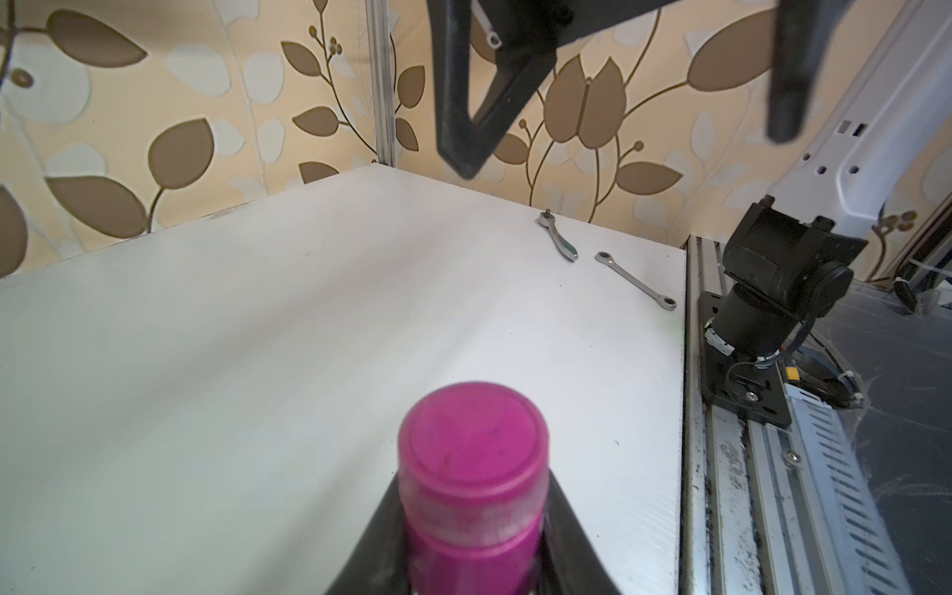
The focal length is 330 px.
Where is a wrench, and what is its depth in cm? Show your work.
Pixel: (603, 257)
Edge pixels: (597, 253), (675, 308)
Size in pixels = sqrt((675 - 597)**2 + (308 - 253)**2) = 95 px
Real size ~ 13.7 cm
Distance from the camera = focal length * real size / size in pixels = 330 * 13.7 / 95 = 47.6 cm
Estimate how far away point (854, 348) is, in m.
0.38
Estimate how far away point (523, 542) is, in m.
0.07
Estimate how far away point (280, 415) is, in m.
0.27
